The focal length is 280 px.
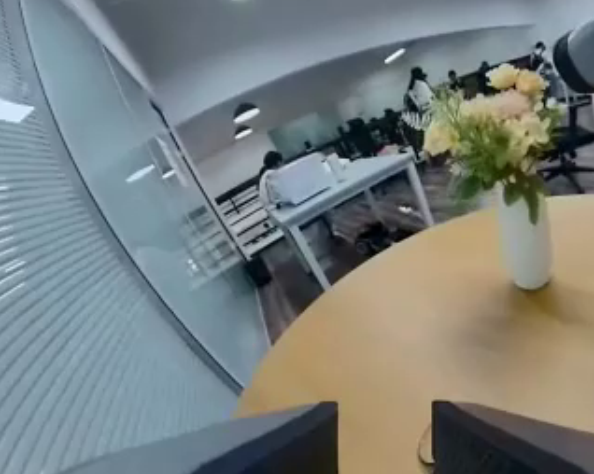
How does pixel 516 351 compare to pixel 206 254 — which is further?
pixel 206 254

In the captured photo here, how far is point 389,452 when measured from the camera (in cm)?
26.0

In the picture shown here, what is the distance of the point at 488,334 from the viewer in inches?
12.44

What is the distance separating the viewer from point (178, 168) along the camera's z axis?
2.843 meters

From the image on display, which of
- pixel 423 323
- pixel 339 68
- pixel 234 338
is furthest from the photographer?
pixel 339 68

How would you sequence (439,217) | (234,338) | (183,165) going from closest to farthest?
(234,338) < (439,217) < (183,165)

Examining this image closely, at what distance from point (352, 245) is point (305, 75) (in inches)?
130.39

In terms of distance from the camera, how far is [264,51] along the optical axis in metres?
3.807

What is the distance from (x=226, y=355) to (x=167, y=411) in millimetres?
585

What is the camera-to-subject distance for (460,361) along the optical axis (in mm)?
310

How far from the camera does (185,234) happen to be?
5.998ft

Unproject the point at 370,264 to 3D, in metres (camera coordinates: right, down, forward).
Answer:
(0.184, 0.068, 0.696)

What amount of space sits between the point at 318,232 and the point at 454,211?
1657 millimetres

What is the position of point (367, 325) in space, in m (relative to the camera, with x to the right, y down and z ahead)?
(0.123, 0.164, 0.490)

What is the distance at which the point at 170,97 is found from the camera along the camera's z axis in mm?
3776

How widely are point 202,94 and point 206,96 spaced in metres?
0.057

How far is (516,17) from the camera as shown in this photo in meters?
3.896

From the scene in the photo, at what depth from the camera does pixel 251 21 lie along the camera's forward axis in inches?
142.84

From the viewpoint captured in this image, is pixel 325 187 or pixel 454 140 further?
pixel 325 187

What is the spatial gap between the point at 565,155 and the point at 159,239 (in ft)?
9.853

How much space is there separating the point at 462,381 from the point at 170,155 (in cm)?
301.2

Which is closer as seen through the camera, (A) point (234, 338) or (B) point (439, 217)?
(A) point (234, 338)

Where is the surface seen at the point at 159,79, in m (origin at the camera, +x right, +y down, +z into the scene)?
(-1.931, -2.097, 3.658)
